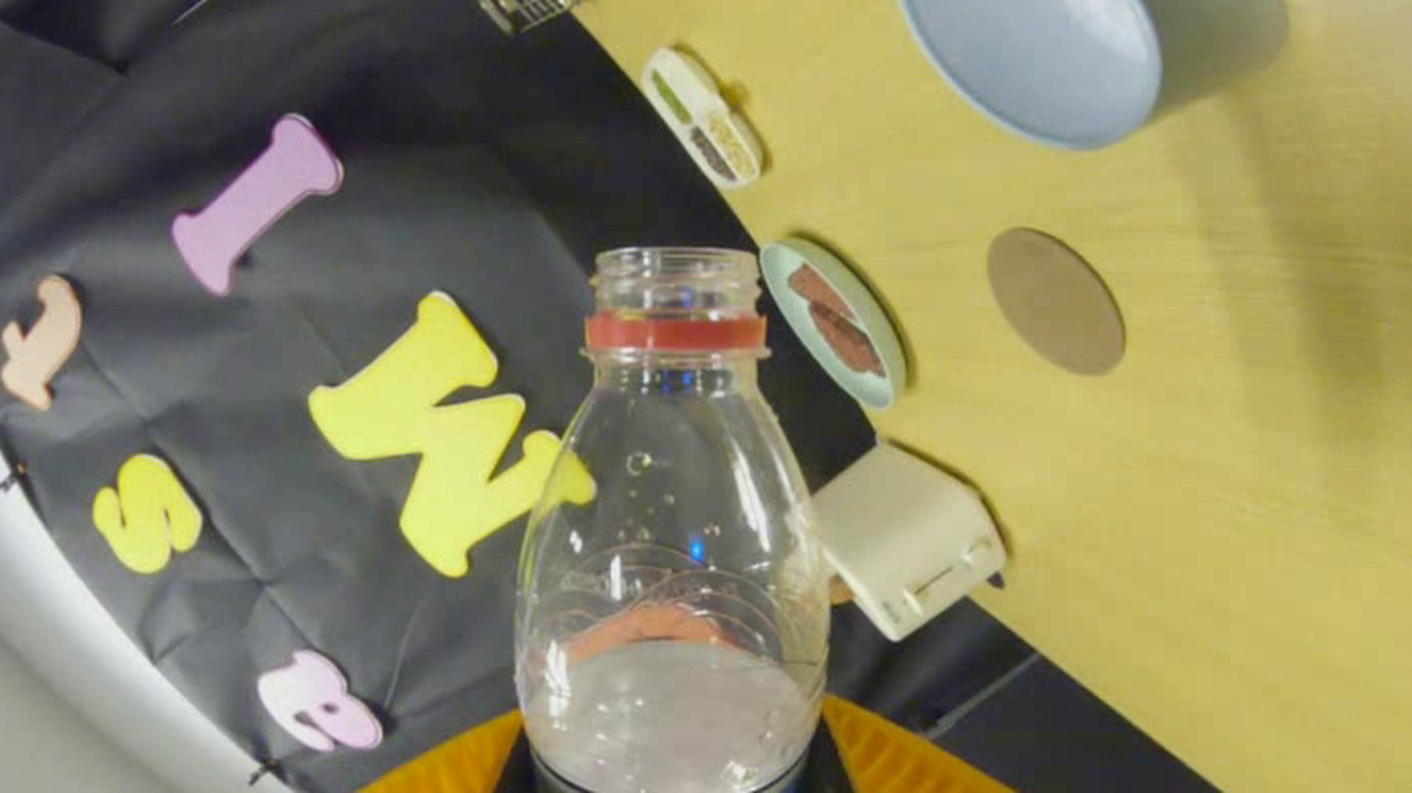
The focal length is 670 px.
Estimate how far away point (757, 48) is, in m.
0.42
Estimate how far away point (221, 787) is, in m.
1.43
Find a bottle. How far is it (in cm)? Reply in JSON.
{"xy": [673, 608], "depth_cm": 9.9}
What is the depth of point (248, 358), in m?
0.84
